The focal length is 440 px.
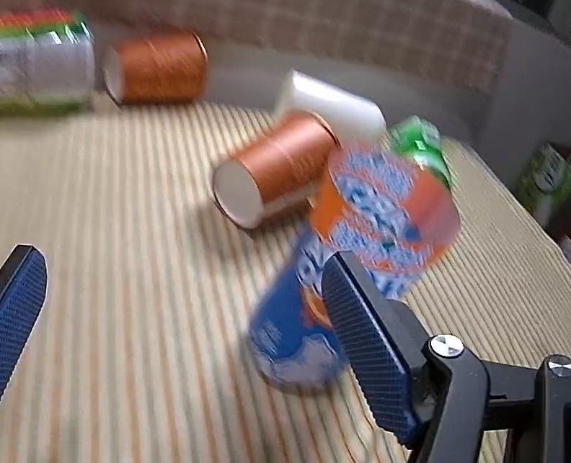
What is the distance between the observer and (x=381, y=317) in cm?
9.3

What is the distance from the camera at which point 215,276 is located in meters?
0.28

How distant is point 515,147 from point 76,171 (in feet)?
2.57

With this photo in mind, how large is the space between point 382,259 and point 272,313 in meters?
0.07

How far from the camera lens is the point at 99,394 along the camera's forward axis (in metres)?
0.20

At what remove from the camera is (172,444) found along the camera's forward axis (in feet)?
0.64

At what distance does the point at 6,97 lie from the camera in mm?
285

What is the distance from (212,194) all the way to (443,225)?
0.662 feet

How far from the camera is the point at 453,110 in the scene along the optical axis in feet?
2.08

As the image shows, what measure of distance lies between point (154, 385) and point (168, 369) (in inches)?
0.51

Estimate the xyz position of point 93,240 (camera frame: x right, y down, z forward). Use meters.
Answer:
(-0.120, 0.008, 0.262)

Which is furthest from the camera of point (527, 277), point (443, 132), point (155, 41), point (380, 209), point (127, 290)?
point (443, 132)

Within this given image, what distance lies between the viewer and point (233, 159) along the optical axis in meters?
0.29

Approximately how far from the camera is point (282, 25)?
43.9cm

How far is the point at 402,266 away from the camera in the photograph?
0.561 ft

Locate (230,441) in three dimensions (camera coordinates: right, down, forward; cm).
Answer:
(-2.2, 10.8, 20.7)

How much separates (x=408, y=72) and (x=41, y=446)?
1.840 ft

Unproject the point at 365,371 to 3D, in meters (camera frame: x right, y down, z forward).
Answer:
(0.019, 0.031, 0.094)

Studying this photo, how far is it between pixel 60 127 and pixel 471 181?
1.519ft

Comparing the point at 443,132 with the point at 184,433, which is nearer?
the point at 184,433

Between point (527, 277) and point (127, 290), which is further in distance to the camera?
point (527, 277)

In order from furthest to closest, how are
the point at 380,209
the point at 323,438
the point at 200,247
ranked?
1. the point at 200,247
2. the point at 323,438
3. the point at 380,209

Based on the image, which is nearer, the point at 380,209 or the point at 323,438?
the point at 380,209
